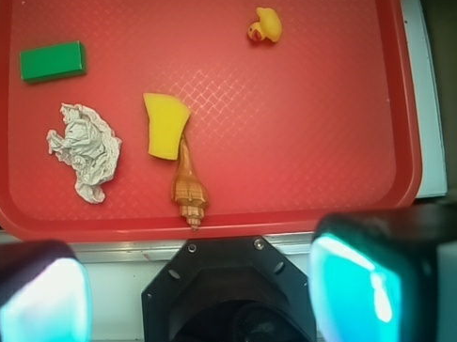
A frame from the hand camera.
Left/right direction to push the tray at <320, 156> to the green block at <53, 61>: left.
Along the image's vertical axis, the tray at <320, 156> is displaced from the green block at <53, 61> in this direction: down.
